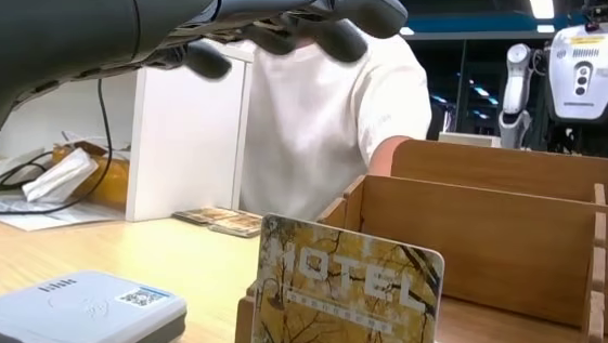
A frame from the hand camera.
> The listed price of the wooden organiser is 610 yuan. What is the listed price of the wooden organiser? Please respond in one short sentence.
The listed price of the wooden organiser is 610 yuan.
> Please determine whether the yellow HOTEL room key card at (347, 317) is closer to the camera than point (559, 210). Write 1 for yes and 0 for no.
1
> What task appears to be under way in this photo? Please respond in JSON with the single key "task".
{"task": "handling hotel cards at a desk with a robotic hand"}
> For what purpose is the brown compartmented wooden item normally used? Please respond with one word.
Storage
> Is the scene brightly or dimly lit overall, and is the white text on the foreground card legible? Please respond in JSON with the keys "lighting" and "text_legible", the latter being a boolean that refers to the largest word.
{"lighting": "bright", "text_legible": true}
